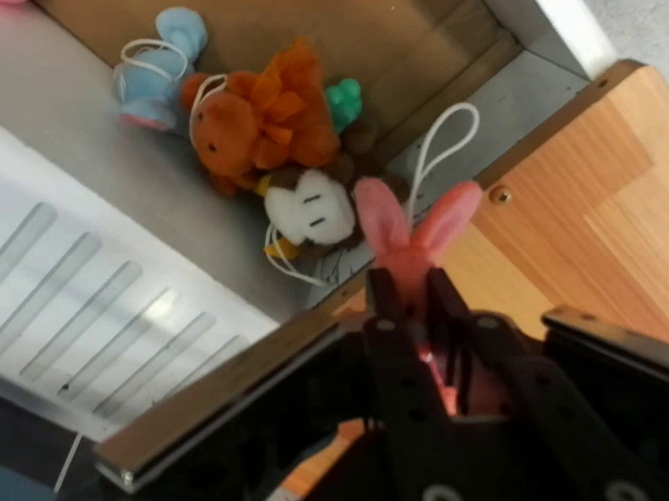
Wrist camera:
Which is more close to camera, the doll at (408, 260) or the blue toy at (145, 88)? the doll
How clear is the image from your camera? The image is somewhat soft and blurry, though the main objects can still be made out.
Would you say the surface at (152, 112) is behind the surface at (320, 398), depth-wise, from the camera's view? yes
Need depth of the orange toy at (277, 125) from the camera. approx. 203 mm
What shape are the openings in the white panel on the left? Long, narrow slots with rounded ends
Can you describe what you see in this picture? Your black gripper is holding a pink toy with long ears, near a container where several small plush toys with white loops are lying.
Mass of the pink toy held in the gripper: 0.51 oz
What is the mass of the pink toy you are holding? The pink toy has a mass of 0.51 oz.
